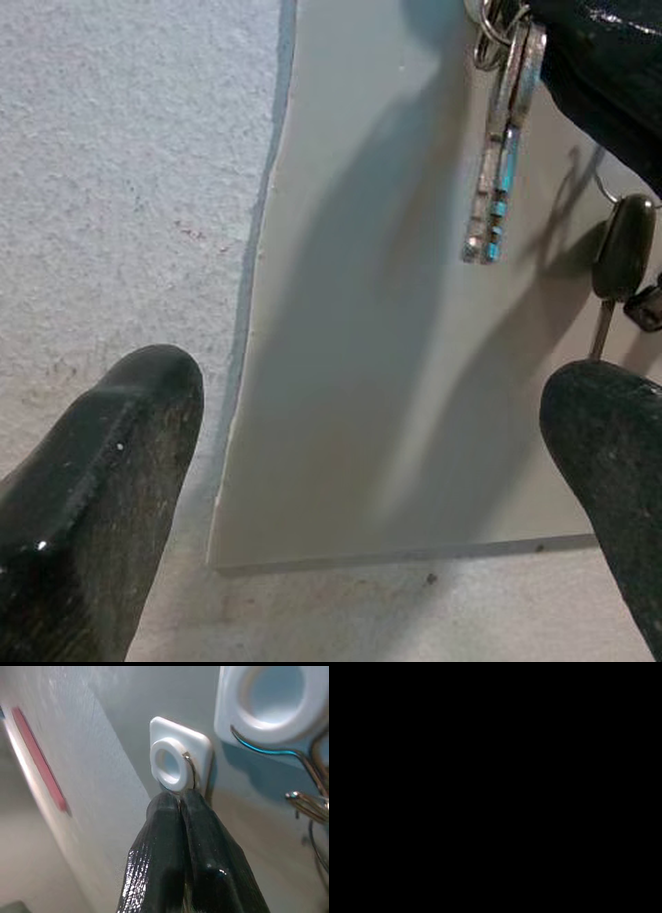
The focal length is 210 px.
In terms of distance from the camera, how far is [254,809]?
8.3cm

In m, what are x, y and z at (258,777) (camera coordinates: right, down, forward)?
(0.034, -0.003, 0.075)

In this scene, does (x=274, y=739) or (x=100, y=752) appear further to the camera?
(x=100, y=752)

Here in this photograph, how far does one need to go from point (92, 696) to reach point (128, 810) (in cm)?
10.4

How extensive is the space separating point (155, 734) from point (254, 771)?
2.22 inches

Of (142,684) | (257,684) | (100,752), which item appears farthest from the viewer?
(100,752)

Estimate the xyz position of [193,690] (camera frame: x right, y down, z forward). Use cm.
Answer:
(1.2, -3.8, 8.3)

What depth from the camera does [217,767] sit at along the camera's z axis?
90 mm

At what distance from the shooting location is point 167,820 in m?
0.071

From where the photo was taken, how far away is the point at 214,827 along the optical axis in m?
0.069

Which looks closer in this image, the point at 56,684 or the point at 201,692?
the point at 201,692

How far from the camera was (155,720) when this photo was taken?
0.107 m

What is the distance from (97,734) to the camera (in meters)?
0.188

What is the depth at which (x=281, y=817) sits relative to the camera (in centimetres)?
7.4

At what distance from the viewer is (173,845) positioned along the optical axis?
0.062 metres

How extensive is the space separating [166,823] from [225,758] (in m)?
0.036

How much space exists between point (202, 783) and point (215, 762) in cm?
1.3

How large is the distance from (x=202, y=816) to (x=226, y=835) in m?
0.011

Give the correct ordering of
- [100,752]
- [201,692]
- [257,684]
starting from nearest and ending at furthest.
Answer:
[257,684]
[201,692]
[100,752]

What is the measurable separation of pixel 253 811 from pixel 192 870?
0.038m

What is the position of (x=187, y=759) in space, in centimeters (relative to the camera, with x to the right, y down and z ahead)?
(1.1, -1.2, 9.8)

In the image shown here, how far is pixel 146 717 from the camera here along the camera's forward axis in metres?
0.117
